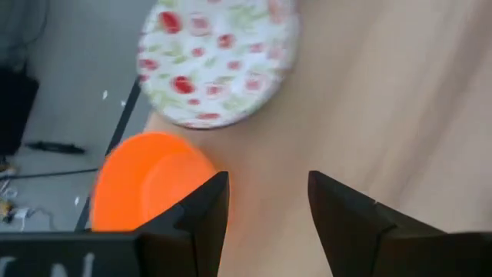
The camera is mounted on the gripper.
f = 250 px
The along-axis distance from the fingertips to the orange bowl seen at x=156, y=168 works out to 11.2cm.
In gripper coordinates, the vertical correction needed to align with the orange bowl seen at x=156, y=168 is 4.8cm down.
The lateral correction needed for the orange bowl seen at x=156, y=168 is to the left.
